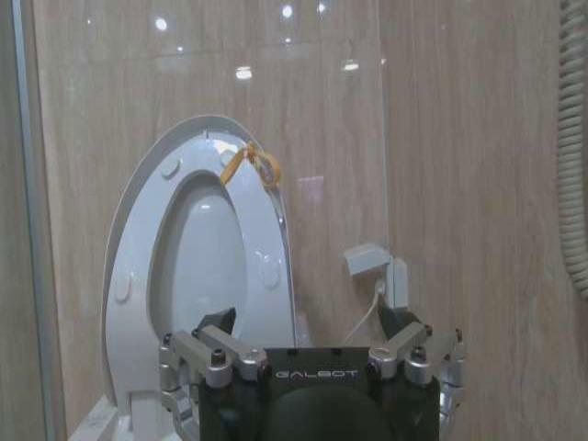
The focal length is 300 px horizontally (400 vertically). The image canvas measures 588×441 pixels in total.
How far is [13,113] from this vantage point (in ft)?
2.853

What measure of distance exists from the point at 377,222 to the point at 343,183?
14.1 cm

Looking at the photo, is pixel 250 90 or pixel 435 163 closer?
pixel 435 163

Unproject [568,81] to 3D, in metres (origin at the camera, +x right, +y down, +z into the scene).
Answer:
(0.250, -0.097, 0.275)

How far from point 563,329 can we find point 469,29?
352 mm

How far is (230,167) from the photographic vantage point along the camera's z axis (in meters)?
0.615

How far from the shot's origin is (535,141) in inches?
13.88

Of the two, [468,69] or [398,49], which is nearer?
[468,69]

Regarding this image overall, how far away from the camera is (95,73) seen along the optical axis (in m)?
0.915

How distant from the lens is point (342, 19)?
910 mm

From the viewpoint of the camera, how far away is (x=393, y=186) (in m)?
0.853

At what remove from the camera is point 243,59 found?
91.1 centimetres

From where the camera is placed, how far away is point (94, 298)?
92.3 centimetres

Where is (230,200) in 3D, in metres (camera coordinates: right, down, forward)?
(-0.145, -0.034, 0.641)

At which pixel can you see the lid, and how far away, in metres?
(138,231), 0.603 metres

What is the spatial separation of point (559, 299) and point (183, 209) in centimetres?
62.7

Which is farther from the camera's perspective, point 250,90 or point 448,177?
point 250,90

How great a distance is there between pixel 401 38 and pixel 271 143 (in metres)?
0.415
